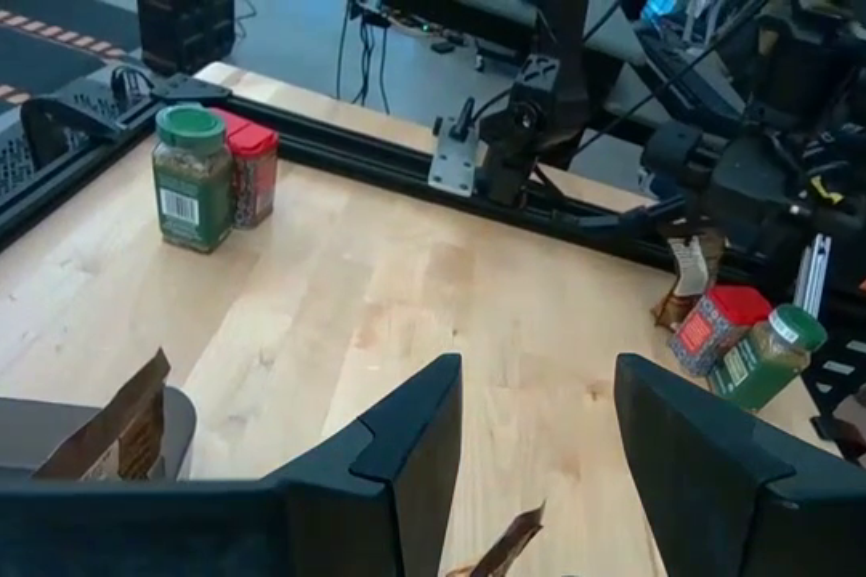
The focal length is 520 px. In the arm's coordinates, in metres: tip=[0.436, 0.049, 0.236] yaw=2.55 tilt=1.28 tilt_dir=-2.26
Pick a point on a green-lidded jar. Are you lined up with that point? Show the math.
Green-lidded jar: pixel (190, 153)
Spot straight below the gripper: below the image
Error right in the image ~ -0.195 m
Error up in the image ~ 0.279 m
Image right, in the arm's axes = (cos(yaw), sin(yaw)) = (cos(2.55), sin(2.55)) = (-0.830, 0.558)
Image up, in the arm's axes = (-sin(yaw), cos(yaw)) = (-0.558, -0.830)
Move = error right * image right + error up * image up = -0.195 * (-0.830, 0.558) + 0.279 * (-0.558, -0.830) = (0.006, -0.340) m
Target = tip + move = (0.436, 0.049) + (0.006, -0.340) = (0.442, -0.291) m
Distance to move = sqrt(0.006**2 + (-0.340)**2) = 0.340 m
Lined up (within 0.02 m)? 0.340 >= 0.02, so no
